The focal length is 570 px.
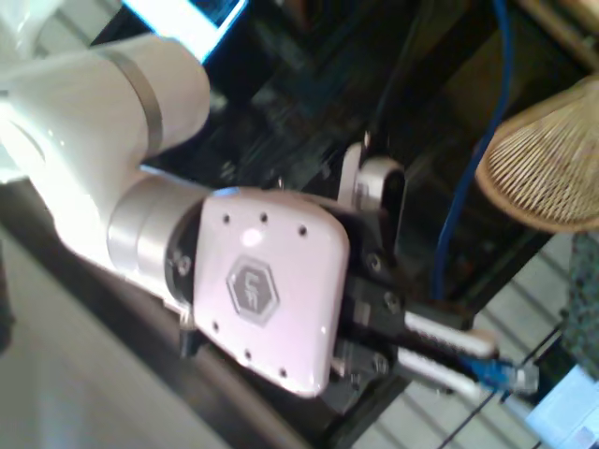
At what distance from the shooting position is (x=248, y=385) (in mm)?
2422

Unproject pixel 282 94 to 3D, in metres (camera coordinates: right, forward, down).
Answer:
(-0.062, 2.344, -0.548)

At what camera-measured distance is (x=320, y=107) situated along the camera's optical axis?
7.683ft

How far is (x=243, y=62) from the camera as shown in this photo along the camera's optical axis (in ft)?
7.67

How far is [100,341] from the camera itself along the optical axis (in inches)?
95.49

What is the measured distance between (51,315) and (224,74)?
4.081 ft

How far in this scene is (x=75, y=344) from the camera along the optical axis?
2.43m

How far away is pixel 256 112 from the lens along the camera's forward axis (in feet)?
7.74

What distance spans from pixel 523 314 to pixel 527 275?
0.16 m

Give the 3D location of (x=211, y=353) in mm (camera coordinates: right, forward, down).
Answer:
(-364, 2411, 527)

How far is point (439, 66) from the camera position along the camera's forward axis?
239.7 cm

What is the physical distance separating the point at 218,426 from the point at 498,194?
58.23 inches

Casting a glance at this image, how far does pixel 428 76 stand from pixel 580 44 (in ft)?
1.88

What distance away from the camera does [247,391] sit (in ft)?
7.96
